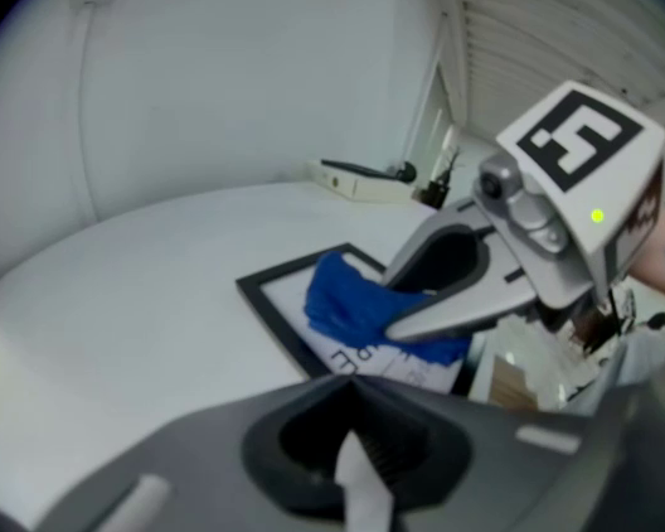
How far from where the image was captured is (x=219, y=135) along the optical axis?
404 mm

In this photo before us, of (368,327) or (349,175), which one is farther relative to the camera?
(349,175)

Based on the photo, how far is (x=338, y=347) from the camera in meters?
0.129

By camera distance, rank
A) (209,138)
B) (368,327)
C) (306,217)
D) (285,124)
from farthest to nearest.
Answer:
(285,124)
(209,138)
(306,217)
(368,327)

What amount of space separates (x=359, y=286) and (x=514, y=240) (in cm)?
9.9

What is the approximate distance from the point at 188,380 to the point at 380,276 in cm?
19.6

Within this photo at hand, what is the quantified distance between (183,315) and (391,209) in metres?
0.487

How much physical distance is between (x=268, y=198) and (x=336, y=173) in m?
0.205

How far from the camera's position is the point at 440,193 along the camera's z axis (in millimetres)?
2523

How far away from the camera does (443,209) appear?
13.4cm

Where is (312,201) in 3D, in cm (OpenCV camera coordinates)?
(-4.5, -14.7, 42.1)

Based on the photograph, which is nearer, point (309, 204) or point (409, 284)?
point (409, 284)

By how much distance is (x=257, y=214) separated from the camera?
0.315 m

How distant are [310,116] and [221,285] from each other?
2.294 ft

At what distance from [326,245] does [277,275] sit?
0.104 metres

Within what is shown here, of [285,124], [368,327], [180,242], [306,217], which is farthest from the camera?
[285,124]

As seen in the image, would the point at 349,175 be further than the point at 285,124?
No

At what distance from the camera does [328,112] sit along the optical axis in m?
0.643

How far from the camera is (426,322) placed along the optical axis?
103 millimetres

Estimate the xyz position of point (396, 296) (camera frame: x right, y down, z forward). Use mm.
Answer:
(46, 22, 132)

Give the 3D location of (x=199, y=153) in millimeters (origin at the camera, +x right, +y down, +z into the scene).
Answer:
(-327, -279, 387)

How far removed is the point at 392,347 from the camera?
135 millimetres

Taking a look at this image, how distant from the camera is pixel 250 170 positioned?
1.735 ft
